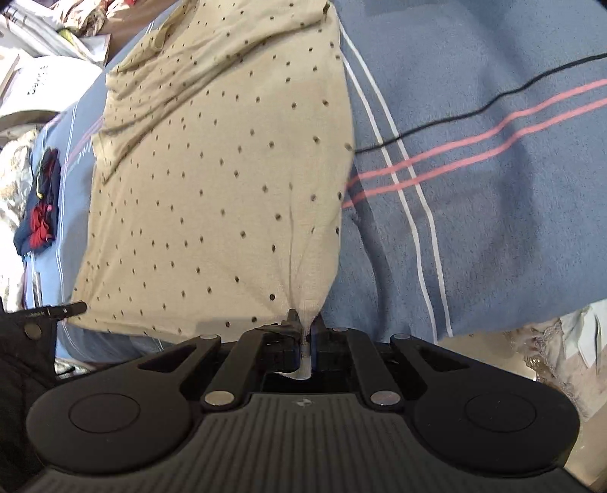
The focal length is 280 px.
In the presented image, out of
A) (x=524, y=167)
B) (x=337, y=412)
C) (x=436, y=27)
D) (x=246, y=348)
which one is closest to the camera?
(x=337, y=412)

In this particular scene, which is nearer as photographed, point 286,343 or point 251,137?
point 286,343

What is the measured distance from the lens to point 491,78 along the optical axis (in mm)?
150

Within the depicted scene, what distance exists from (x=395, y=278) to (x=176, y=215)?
8.47 inches

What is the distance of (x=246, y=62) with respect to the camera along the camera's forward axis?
0.825ft

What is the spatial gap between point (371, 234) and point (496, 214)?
87mm

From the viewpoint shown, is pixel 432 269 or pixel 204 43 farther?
pixel 204 43

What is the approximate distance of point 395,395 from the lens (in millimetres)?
57

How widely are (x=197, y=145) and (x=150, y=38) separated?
33.4 cm

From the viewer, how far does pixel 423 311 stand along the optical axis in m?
0.171

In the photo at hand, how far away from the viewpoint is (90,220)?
373 mm

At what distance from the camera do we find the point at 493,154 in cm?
15.4

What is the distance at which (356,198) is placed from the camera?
7.61 inches

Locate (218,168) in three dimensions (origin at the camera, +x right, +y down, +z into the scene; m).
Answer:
(-0.080, -0.074, 0.235)

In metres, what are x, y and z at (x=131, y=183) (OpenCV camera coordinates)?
(-0.232, -0.089, 0.311)

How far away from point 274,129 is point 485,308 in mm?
204

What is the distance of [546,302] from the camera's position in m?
0.137
